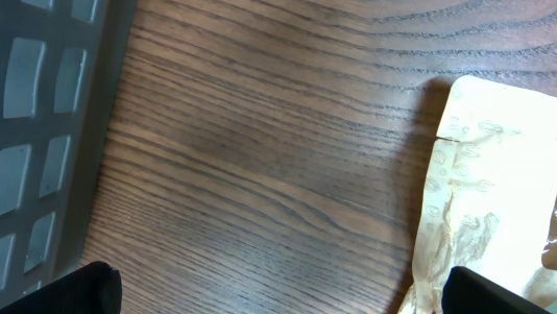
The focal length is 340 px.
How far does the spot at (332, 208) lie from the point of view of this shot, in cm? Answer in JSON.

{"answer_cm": 17.5}

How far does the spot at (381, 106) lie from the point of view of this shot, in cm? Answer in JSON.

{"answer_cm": 16.4}

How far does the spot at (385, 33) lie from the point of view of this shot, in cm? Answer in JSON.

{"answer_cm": 15.9}

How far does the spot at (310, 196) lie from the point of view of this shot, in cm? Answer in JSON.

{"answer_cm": 17.6}

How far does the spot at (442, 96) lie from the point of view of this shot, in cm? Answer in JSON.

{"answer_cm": 15.9}

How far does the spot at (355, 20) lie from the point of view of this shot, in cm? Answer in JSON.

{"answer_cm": 16.0}

